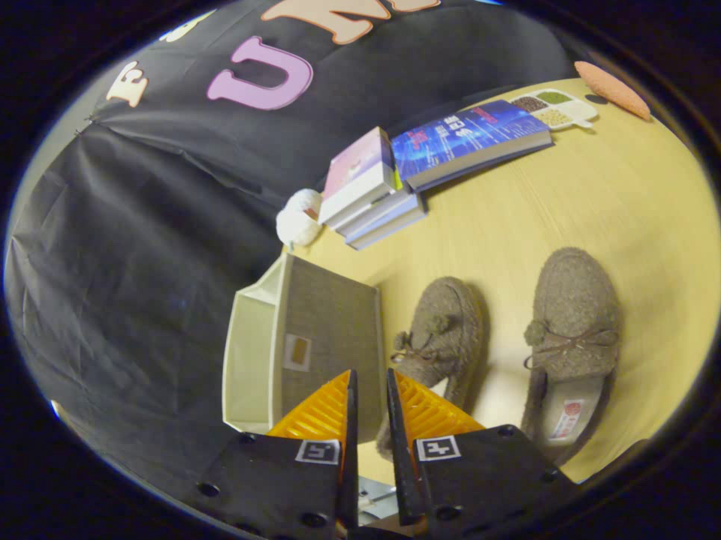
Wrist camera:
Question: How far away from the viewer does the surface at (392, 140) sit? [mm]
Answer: about 437 mm

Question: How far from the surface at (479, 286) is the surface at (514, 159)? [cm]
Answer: about 23.7 cm

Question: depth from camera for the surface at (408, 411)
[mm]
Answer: about 88 mm

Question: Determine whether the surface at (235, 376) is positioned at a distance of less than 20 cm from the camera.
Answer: no

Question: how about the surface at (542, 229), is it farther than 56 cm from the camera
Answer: no

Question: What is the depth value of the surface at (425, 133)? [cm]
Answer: about 37.7 cm

